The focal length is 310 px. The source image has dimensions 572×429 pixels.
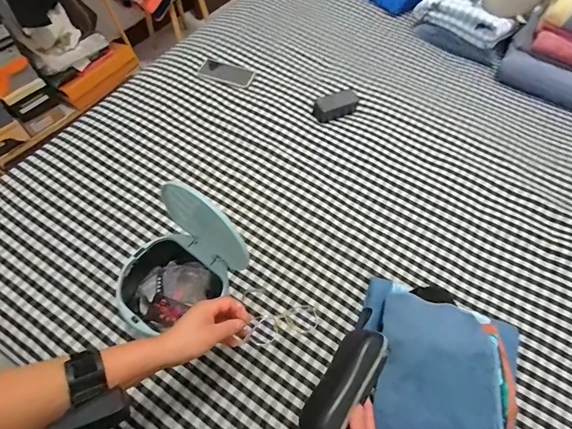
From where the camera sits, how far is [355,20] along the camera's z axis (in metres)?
1.190

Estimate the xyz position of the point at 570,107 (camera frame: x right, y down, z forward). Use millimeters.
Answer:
(902, -339, 987)

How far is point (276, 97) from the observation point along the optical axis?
936 millimetres

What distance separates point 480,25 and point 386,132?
20.90 inches

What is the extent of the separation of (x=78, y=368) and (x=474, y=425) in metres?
0.546

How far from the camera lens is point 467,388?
47.6 centimetres

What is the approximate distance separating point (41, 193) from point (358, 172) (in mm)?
736

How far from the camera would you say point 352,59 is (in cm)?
107.2

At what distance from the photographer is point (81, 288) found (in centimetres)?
63.3

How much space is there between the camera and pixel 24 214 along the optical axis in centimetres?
69.6

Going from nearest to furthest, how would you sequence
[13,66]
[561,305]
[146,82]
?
[561,305] → [146,82] → [13,66]

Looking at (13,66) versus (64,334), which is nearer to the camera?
(64,334)

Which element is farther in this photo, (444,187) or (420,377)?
(444,187)

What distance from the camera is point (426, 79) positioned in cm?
104.3

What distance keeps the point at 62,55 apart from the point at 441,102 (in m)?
1.764

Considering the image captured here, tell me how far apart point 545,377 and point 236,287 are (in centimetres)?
64.9

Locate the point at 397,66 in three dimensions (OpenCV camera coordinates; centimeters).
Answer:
(38.3, -50.8, 107.4)

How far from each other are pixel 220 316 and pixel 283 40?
96.5 centimetres

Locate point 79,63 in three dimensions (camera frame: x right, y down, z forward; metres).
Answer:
(-1.068, -0.780, 1.631)

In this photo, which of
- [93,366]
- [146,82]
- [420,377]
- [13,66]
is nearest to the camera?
[93,366]

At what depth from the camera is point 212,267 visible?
580 millimetres

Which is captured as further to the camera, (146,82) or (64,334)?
(146,82)

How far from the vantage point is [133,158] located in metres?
0.797
